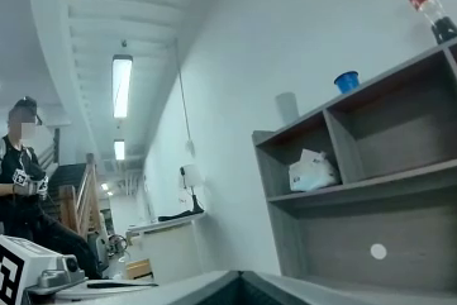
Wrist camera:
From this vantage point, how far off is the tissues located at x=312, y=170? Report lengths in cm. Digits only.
57.2
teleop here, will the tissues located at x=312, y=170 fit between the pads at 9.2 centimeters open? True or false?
False
